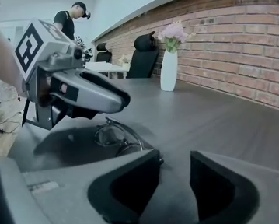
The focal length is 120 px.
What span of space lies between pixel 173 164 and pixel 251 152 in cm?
15.2

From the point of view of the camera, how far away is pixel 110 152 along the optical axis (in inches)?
7.55

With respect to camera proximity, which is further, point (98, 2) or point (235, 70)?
point (98, 2)

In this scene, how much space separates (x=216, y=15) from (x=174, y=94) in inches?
24.08

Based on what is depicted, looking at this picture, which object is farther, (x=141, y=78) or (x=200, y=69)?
(x=141, y=78)

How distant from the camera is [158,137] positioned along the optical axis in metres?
0.225

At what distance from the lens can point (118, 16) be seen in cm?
148.6

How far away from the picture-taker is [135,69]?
119.8 centimetres

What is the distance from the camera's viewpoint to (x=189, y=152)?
0.179 meters

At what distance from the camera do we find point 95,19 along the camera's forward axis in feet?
10.124

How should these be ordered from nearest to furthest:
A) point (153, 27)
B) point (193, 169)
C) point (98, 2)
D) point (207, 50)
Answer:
point (193, 169) < point (207, 50) < point (153, 27) < point (98, 2)

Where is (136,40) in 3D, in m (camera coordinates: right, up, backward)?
(-0.067, 0.742, -1.123)

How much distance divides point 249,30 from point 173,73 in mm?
501

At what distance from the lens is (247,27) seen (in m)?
0.342

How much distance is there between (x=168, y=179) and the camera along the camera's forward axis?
139 millimetres

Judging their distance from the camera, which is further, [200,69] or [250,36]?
[200,69]

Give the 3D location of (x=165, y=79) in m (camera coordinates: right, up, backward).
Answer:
(0.120, 0.151, -0.527)

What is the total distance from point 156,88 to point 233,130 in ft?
1.352

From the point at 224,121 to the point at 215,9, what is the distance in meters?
0.752

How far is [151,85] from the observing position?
2.103 feet

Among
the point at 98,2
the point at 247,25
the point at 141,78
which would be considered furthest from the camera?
the point at 98,2

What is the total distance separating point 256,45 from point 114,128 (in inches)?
28.78

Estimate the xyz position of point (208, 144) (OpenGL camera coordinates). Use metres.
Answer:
(0.124, -0.065, -0.192)
